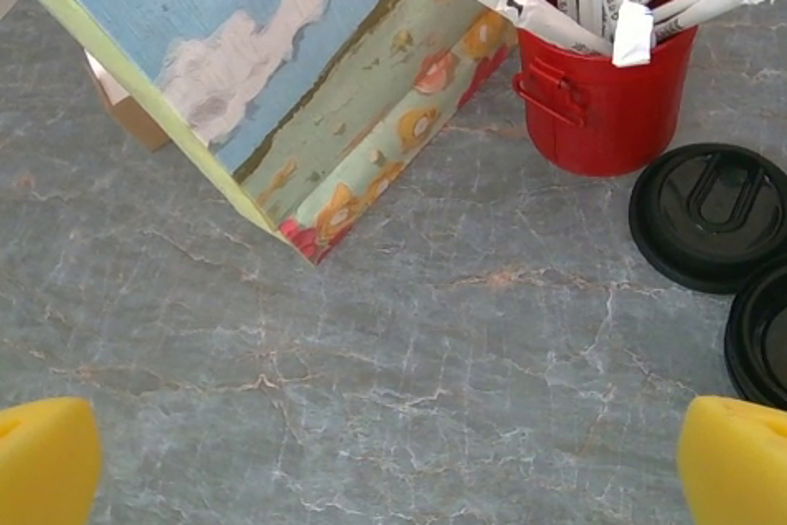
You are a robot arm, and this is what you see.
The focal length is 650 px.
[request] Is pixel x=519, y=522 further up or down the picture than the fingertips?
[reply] Down.
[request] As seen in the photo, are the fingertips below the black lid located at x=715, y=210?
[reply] Yes.
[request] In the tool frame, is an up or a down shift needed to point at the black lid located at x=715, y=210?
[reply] Down.
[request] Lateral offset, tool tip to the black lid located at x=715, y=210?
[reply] Right: 177 millimetres.
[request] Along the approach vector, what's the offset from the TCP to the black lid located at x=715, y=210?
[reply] 237 millimetres.
